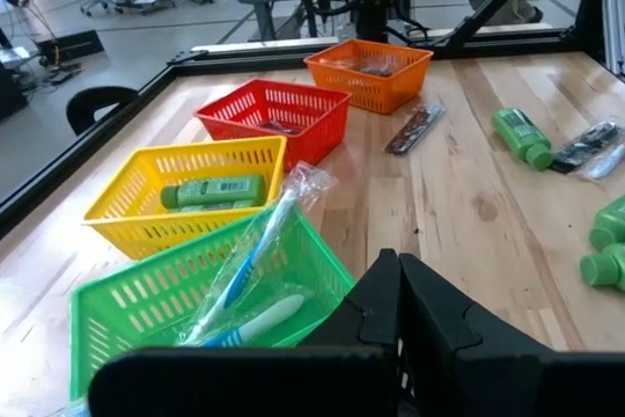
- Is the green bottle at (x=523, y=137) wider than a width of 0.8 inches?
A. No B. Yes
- B
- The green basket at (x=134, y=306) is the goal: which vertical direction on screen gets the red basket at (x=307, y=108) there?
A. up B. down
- B
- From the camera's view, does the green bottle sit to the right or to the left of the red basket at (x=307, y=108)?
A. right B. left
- A
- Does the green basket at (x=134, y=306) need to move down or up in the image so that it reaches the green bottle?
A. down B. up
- B
